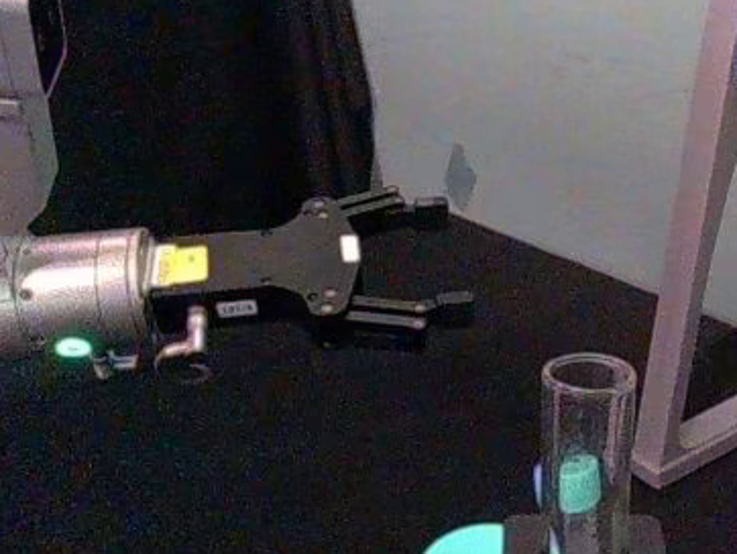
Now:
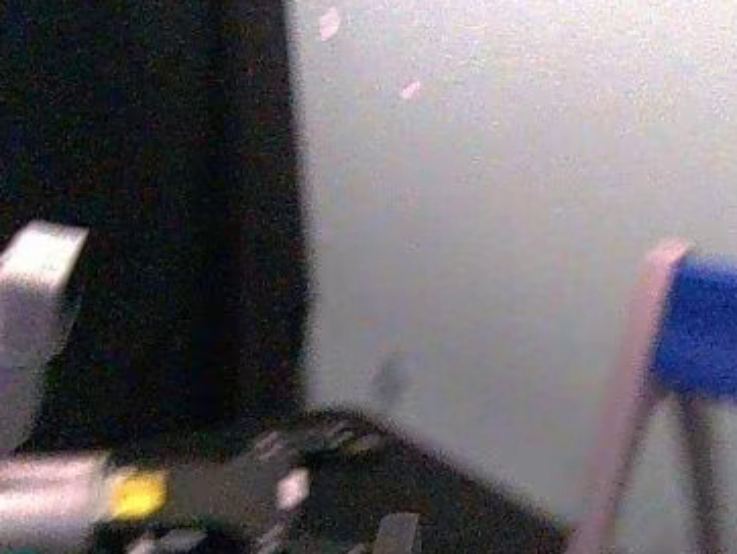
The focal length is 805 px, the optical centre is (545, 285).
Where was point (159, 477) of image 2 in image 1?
[205, 244]
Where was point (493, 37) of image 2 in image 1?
out of view
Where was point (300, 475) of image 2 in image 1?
[354, 233]
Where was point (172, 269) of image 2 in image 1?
[222, 77]
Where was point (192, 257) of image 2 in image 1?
[240, 62]
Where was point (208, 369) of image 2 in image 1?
[277, 180]
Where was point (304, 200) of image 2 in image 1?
out of view
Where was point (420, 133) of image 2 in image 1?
out of view
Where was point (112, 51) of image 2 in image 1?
out of view
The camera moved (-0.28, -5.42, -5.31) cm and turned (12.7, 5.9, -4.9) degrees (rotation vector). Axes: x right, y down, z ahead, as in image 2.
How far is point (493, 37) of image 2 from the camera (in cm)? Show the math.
Same point in image 1: out of view, so can't triangulate
Depth ~ 71.3 cm
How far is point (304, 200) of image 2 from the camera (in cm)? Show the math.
Same point in image 1: out of view, so can't triangulate
Depth ~ 102.6 cm
